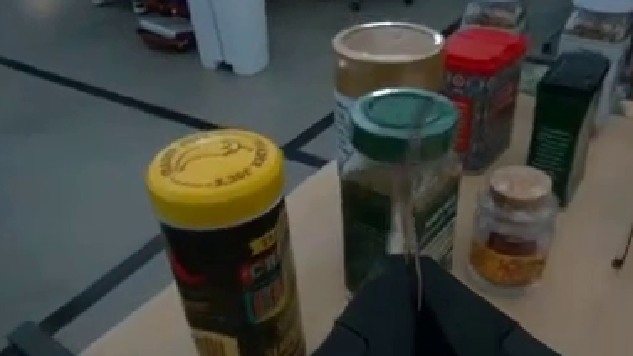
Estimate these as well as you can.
Need to know the nearer one: the spot at (x=507, y=71) or the spot at (x=385, y=355).
=> spot at (x=385, y=355)
Find the distance between the spot at (x=240, y=61) and the spot at (x=78, y=254). [cm] No need to be exact. Just the number.
=> 145
depth from camera for the spot at (x=501, y=61)
[cm] No need to be exact. Just the number.
=> 34
What distance separates the spot at (x=240, y=61) from the camera (cm)? No need to be exact. Just the number.
=> 287
